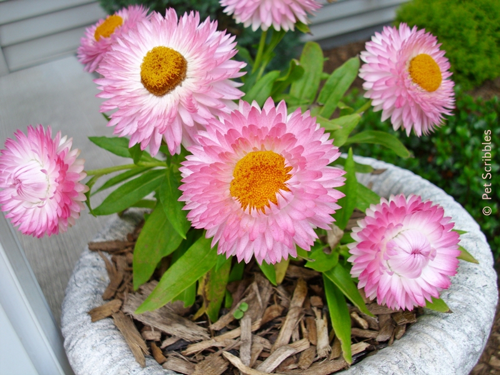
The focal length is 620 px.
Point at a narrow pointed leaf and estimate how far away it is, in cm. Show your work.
Location: (339, 317)
Opposite edges: (324, 274), (350, 362)
Size in pixels = sqrt((350 - 324)**2 + (362 - 274)**2) = 92 px
True size ~ 4.2 cm
Depth = focal length * true size / size in pixels = 620 * 4.2 / 92 = 28.3 cm
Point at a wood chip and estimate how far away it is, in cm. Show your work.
Location: (165, 320)
Opposite edges: (125, 303), (207, 338)
Size in pixels = sqrt((207 - 125)**2 + (338 - 303)**2) = 89 px
True size ~ 4.3 cm
Depth = focal length * true size / size in pixels = 620 * 4.3 / 89 = 30.0 cm
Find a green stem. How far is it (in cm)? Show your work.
Location: (122, 168)
Opposite edges: (87, 173), (164, 162)
Size in pixels = sqrt((164 - 87)**2 + (173 - 162)**2) = 78 px
True size ~ 3.6 cm
Depth = focal length * true size / size in pixels = 620 * 3.6 / 78 = 28.6 cm
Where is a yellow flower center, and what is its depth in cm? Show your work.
Location: (259, 179)
Opposite edges: (239, 201), (280, 155)
Size in pixels = sqrt((280 - 239)**2 + (201 - 155)**2) = 62 px
True size ~ 2.3 cm
Depth = focal length * true size / size in pixels = 620 * 2.3 / 62 = 23.0 cm
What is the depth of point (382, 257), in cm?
25.6
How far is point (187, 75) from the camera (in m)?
0.255
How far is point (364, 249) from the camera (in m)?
0.260
